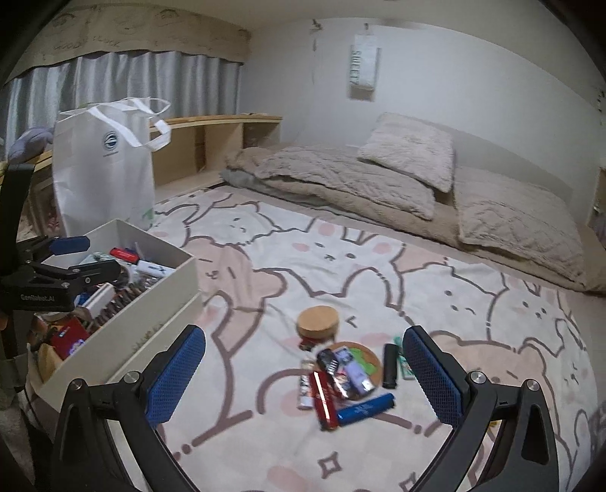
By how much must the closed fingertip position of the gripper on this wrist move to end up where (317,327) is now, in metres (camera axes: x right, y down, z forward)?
(0.018, 0.064, 0.209)

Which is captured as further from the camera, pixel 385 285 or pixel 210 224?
pixel 210 224

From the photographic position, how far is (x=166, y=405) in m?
0.06

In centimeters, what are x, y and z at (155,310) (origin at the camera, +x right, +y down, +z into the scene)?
(-19.9, 6.7, 26.0)

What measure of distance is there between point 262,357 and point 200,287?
0.20 m

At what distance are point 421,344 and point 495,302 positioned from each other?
0.53m

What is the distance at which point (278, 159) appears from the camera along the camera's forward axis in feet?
2.71

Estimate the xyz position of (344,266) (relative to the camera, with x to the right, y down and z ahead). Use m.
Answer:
(0.089, 0.014, 0.518)

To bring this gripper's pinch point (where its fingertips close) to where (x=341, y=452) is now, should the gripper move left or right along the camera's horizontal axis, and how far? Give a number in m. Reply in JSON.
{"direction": "right", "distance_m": 0.041}

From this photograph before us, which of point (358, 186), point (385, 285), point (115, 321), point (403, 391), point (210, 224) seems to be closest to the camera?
point (115, 321)

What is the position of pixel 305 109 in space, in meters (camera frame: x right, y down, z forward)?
(0.001, -0.811, 1.075)

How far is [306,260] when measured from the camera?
535mm

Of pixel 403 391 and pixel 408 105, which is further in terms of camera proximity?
pixel 408 105

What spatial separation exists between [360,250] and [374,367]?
13.16 inches

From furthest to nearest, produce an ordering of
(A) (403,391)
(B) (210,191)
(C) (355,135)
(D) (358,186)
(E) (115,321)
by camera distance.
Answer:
(C) (355,135) → (B) (210,191) → (D) (358,186) → (A) (403,391) → (E) (115,321)

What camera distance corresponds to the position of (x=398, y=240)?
63.7 centimetres

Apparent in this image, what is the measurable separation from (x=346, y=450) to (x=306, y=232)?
0.54 meters

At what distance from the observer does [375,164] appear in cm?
82.5

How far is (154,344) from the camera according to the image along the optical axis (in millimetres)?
265

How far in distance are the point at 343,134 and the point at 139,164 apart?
3.158ft

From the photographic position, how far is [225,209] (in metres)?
0.71

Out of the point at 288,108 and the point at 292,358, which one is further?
the point at 288,108

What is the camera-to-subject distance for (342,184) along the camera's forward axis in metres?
0.77

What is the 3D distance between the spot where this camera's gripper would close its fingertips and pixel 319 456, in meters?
0.19

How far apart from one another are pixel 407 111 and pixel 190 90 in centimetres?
107.1

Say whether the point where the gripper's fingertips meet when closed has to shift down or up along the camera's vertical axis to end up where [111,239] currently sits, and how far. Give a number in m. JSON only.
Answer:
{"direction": "up", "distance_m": 0.081}

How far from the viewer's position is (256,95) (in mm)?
1128
